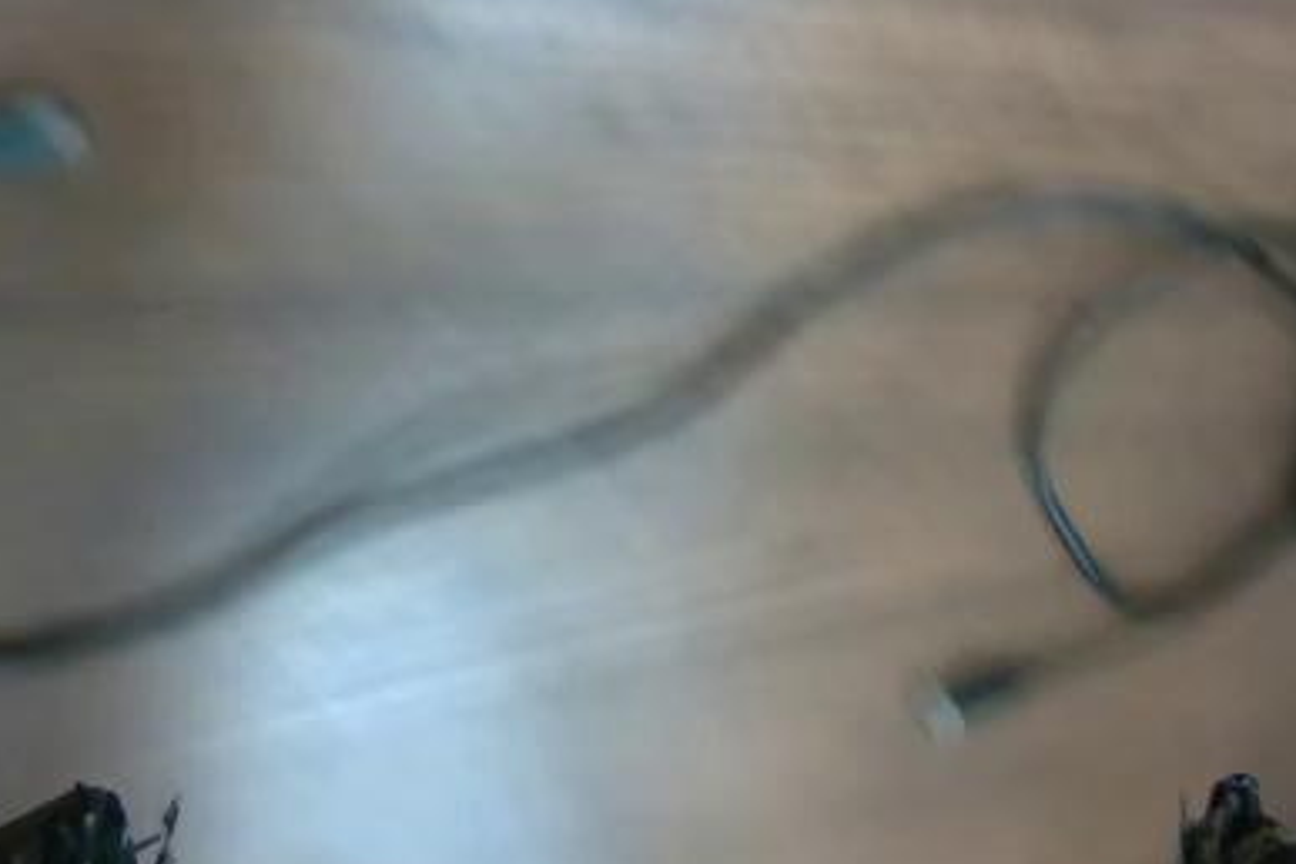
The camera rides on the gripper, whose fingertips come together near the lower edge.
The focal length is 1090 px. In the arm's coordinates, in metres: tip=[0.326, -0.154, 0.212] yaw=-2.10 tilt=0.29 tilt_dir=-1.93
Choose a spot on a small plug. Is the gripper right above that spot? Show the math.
Small plug: at (18, 135)
Where the gripper would land: (437, 276)
Gap right in the picture ~ -0.094 m
Gap up in the picture ~ 0.039 m
Picture right, in the arm's axes = (cos(yaw), sin(yaw)) = (cos(-2.10), sin(-2.10)) = (-0.505, -0.863)
Picture up, in the arm's axes = (-sin(yaw), cos(yaw)) = (0.863, -0.505)
Move = gap right * picture right + gap up * picture up = -0.094 * (-0.505, -0.863) + 0.039 * (0.863, -0.505) = (0.081, 0.061) m
Target = tip + move = (0.326, -0.154) + (0.081, 0.061) = (0.407, -0.093) m
Length of the move = sqrt(0.081**2 + 0.061**2) = 0.101 m
Lined up (within 0.02 m)? 0.101 >= 0.02, so no
